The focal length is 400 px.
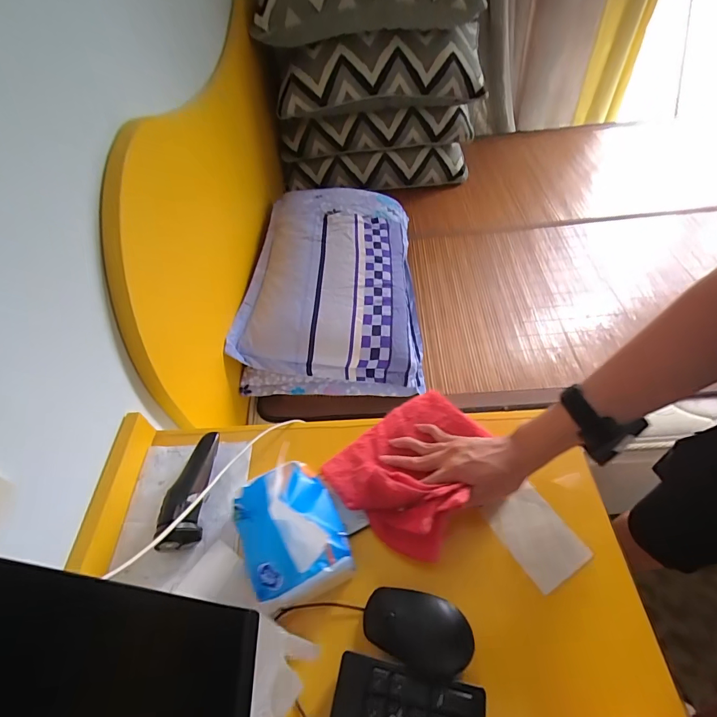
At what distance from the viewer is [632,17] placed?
150.8 cm

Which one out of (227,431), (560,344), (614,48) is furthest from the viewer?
(614,48)

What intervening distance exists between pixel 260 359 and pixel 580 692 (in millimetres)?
1024

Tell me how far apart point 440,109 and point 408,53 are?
221mm

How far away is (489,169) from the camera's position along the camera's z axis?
138.9 cm

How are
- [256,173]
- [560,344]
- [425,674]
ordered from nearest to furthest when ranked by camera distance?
[425,674] < [560,344] < [256,173]

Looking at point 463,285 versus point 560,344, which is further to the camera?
point 463,285

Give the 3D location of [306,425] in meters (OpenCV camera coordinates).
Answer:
(-0.075, 0.095, 0.572)

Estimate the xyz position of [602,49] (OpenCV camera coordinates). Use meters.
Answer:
(0.971, -1.231, 1.601)

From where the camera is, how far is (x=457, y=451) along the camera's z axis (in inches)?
18.30

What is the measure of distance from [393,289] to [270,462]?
550 millimetres

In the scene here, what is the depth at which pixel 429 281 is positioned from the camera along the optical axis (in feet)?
3.838

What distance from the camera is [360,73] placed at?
118.0 cm

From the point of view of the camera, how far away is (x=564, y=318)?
1.065 metres

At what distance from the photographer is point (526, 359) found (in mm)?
989

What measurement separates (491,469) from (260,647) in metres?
0.293

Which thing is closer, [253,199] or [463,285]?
[463,285]

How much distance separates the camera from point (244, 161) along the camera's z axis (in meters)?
1.339

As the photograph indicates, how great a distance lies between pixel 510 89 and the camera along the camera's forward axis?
155.8 centimetres

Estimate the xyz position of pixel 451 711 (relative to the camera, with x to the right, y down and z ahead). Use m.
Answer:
(0.082, 0.311, 0.354)

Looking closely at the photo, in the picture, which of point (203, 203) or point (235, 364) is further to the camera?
point (203, 203)

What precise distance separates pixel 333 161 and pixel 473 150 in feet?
1.618

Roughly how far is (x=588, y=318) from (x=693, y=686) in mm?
891
